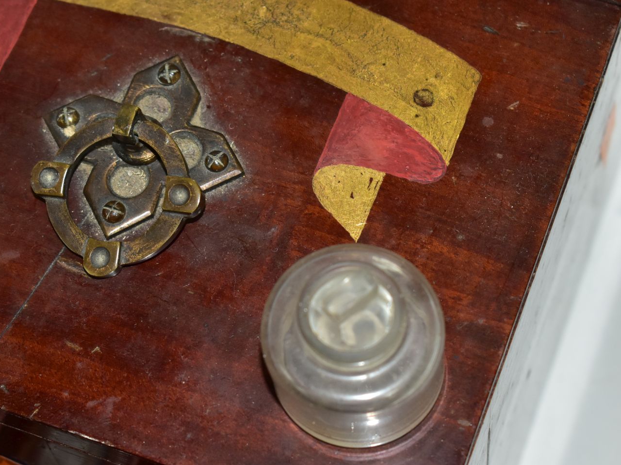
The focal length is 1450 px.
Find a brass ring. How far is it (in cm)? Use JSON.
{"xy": [172, 200], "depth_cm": 40.1}
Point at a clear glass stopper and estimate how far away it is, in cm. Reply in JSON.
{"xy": [354, 344], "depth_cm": 35.6}
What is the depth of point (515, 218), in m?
0.395
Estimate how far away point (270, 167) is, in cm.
41.0
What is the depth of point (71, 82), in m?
0.427
